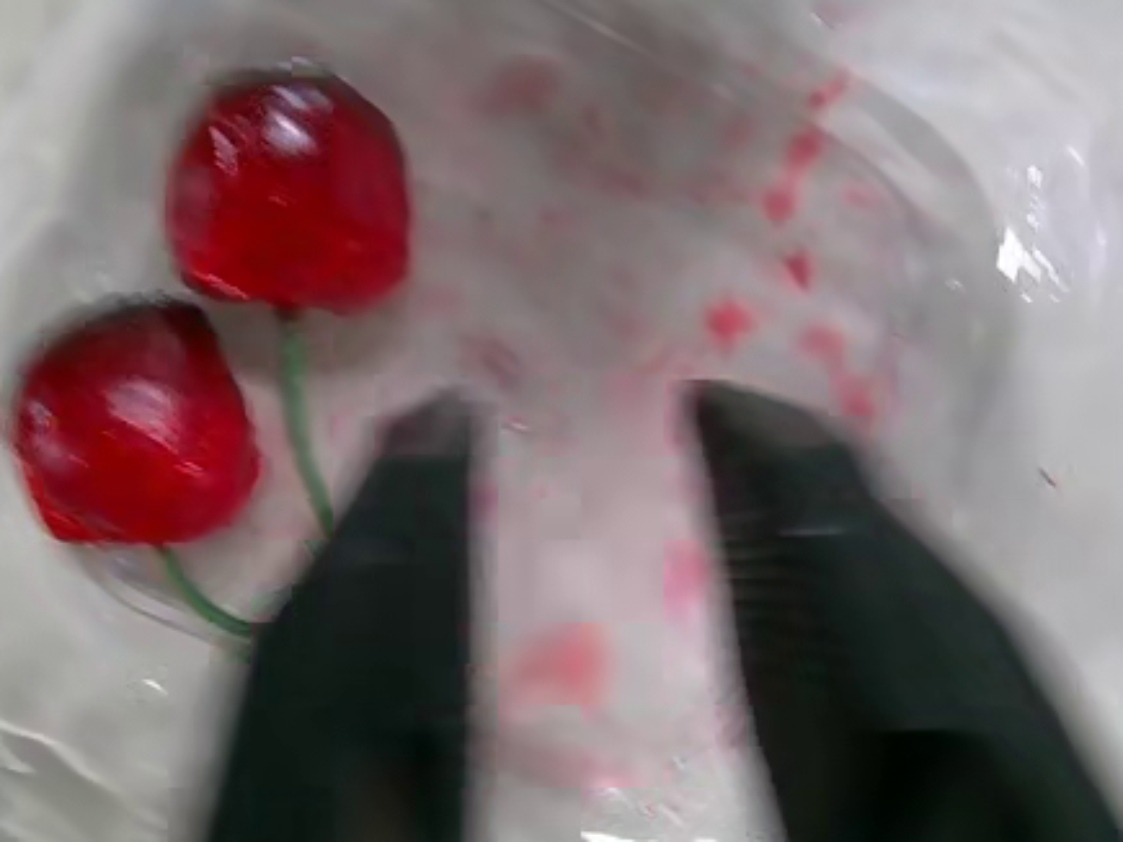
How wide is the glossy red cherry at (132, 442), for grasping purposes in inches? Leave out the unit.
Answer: 1.0
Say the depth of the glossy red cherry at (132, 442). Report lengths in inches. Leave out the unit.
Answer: 4.4
